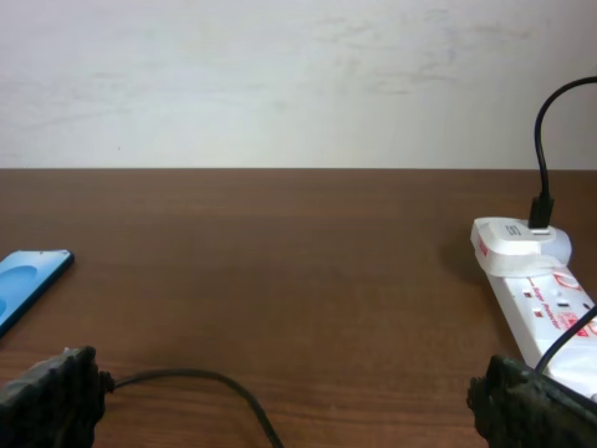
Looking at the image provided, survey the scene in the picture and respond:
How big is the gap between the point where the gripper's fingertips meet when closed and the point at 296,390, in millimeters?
210

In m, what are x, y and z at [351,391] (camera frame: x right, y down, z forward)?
(0.037, 0.118, 0.285)

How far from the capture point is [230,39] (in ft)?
1.786

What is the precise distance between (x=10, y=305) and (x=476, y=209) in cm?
51.2

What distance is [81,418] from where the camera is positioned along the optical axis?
3.41 inches

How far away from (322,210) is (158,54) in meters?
0.321

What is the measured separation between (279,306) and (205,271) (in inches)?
3.70

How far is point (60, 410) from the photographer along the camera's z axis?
79 millimetres

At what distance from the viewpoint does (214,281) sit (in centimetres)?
39.7

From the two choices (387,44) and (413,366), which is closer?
(413,366)

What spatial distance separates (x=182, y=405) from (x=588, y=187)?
57.2 centimetres

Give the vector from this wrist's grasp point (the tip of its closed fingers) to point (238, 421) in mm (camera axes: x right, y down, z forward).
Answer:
(-39, 97, 173)

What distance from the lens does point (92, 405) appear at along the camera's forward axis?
0.091 meters

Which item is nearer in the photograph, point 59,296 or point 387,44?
point 59,296

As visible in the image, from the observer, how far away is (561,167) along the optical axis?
59.9cm

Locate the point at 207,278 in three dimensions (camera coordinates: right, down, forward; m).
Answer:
(-0.091, 0.054, 0.402)

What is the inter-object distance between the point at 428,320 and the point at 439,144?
33.6 cm

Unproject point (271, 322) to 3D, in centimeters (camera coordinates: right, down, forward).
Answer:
(-2.3, 8.4, 34.6)

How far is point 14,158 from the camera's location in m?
0.665

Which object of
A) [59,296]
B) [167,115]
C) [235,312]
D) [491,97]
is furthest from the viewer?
[167,115]

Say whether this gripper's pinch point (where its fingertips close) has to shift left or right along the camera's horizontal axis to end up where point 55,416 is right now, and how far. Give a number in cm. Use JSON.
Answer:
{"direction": "left", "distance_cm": 4.6}

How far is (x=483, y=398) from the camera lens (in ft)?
0.311

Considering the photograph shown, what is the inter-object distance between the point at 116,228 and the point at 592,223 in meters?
0.567

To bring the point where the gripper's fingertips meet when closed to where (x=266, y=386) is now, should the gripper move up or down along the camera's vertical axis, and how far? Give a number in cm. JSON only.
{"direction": "down", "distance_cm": 8.3}

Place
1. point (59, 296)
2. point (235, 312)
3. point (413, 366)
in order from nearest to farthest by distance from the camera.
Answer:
1. point (413, 366)
2. point (235, 312)
3. point (59, 296)

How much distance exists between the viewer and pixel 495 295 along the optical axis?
36.3 centimetres

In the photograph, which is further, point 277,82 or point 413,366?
point 277,82
